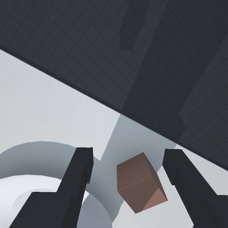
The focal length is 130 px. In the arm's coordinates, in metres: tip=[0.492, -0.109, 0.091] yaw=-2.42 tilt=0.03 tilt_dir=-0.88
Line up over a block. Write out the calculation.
Block: at (140, 183)
Where the gripper would land: (124, 128)
Gap right in the picture ≈ 0.017 m
Gap up in the picture ≈ -0.050 m
Picture right, in the arm's axes = (cos(yaw), sin(yaw)) = (cos(-2.42), sin(-2.42)) = (-0.751, -0.661)
Picture up, in the arm's axes = (-sin(yaw), cos(yaw)) = (0.661, -0.751)
Move = gap right × picture right + gap up × picture up = 0.017 × (-0.751, -0.661) + (-0.050) × (0.661, -0.751) = (-0.046, 0.026) m
New position = tip + move = (0.492, -0.109) + (-0.046, 0.026) = (0.446, -0.083) m
Distance to move = √((-0.046)² + 0.026²) = 0.053 m
Lined up before moving (within 0.02 m)? 0.053 ≥ 0.02, so no
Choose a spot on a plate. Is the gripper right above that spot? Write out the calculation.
Plate: at (28, 184)
Where the gripper would land: (124, 128)
Gap right in the picture ≈ -0.146 m
Gap up in the picture ≈ -0.094 m
Picture right, in the arm's axes = (cos(yaw), sin(yaw)) = (cos(-2.42), sin(-2.42)) = (-0.751, -0.661)
Picture up, in the arm's axes = (-sin(yaw), cos(yaw)) = (0.661, -0.751)
Move = gap right × picture right + gap up × picture up = -0.146 × (-0.751, -0.661) + (-0.094) × (0.661, -0.751) = (0.048, 0.167) m
New position = tip + move = (0.492, -0.109) + (0.048, 0.167) = (0.540, 0.058) m
Distance to move = √(0.048² + 0.167²) = 0.174 m
Lined up (within 0.02 m)? 0.174 ≥ 0.02, so no
